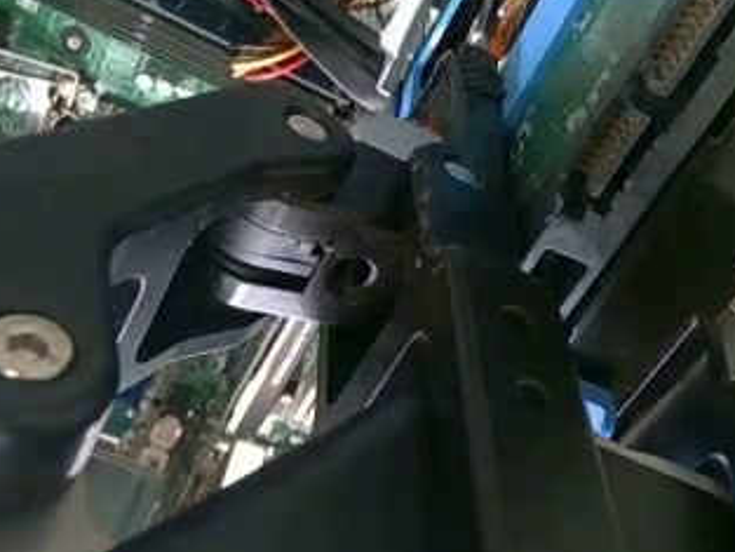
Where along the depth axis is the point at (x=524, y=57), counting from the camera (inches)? 5.6in.
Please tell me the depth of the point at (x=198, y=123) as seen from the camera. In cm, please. 10.1cm.
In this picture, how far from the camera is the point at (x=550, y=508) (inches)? 2.7in.
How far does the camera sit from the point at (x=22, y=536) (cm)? 6.9cm.
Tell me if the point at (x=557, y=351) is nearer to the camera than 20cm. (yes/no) Yes.
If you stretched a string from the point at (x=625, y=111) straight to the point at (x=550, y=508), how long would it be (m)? 0.056m.
